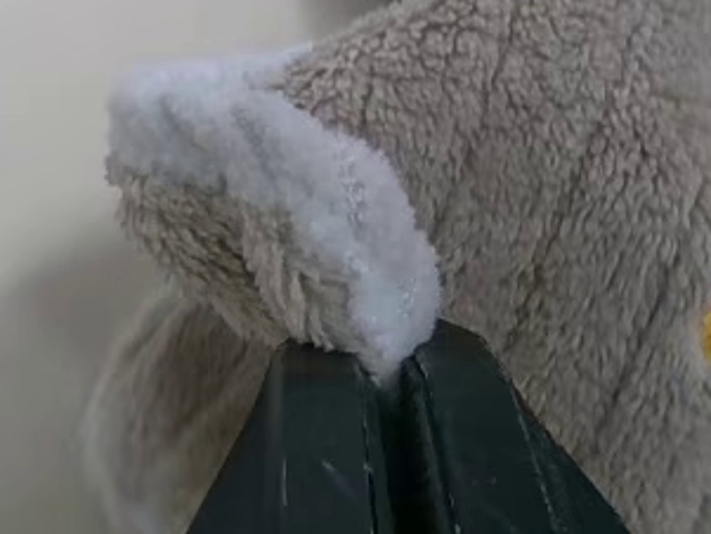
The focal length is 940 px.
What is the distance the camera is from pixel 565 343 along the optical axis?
0.10 meters

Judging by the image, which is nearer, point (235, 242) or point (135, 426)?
point (235, 242)

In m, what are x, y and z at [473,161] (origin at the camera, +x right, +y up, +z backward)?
(0.013, 0.011, -0.102)

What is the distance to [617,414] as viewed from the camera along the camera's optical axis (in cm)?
10.4

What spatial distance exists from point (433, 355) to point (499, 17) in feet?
0.14

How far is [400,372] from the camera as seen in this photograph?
8.0 centimetres

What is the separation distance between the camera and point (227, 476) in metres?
0.07

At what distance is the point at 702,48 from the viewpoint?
105 millimetres

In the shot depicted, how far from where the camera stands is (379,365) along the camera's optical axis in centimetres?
8.0

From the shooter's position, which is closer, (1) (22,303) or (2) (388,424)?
(2) (388,424)

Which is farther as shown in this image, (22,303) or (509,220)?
(22,303)

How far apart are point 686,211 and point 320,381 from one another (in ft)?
0.16

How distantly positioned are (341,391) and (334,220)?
0.050 ft

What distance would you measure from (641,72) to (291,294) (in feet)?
0.16

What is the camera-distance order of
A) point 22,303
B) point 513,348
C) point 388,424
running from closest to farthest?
point 388,424, point 513,348, point 22,303

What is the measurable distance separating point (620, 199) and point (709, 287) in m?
0.01

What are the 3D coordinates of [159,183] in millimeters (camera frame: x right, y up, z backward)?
(-20, 8, -92)

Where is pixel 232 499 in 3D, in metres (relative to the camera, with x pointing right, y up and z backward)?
(-0.009, -0.017, -0.067)

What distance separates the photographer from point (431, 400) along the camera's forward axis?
0.07m

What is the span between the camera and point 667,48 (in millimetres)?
104

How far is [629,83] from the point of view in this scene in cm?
10.3

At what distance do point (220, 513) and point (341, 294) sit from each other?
2.2cm

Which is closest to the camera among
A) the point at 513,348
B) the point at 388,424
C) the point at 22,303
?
the point at 388,424
